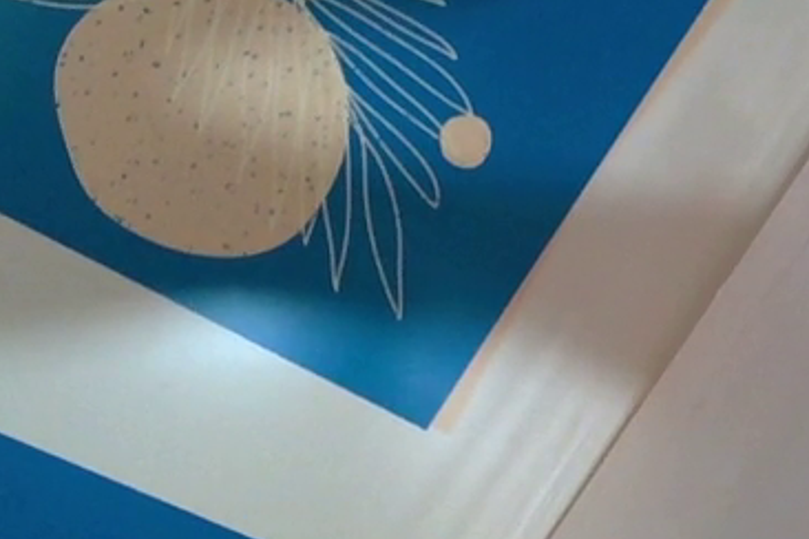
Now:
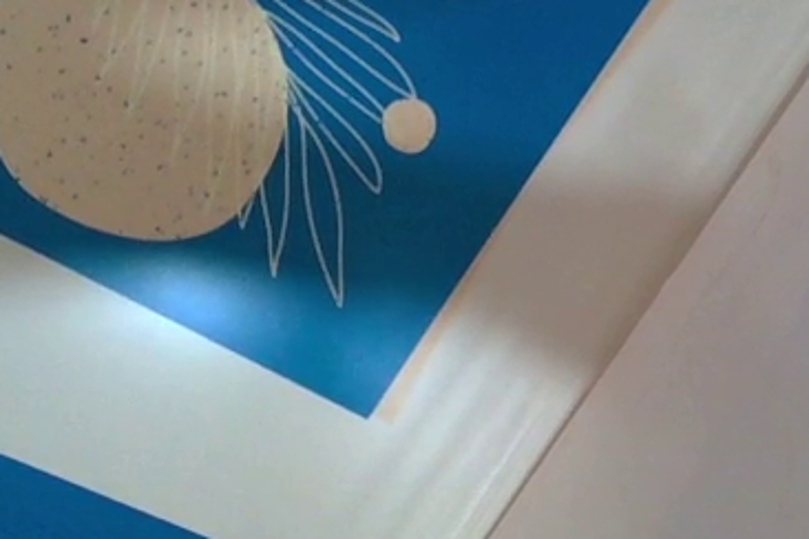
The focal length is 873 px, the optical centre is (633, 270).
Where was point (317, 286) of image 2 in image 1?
[377, 299]
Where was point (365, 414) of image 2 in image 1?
[424, 425]
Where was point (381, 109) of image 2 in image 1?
[438, 126]
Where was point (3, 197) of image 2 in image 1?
[80, 217]
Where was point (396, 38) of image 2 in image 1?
[453, 56]
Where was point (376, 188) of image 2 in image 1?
[434, 204]
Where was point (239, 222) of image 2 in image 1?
[303, 238]
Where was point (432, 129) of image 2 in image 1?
[488, 144]
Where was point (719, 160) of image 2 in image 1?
[769, 170]
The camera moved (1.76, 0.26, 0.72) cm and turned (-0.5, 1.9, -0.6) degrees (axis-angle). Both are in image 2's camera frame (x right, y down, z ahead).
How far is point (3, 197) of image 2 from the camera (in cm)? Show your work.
In image 1: (80, 217)
Lens distortion: too large to triangulate
Depth ≈ 50.8 cm
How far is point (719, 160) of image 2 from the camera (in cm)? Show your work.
In image 1: (769, 170)
Lens distortion: small
Corrected for the turn = (769, 170) rotated by (0.5, -1.9, 0.6) degrees = (741, 164)
Parallax in x = 741 − 719 = 22 px
Pixels from centre = 741 − 633 = 108 px
Depth = (focal length × move right − pixels from centre × move ahead) / parallax = (873 × 1.76 − 108 × 0.72) / 22 = (1536.48 − 77.76) / 22 = 1458.72 / 22 = 66.3 cm
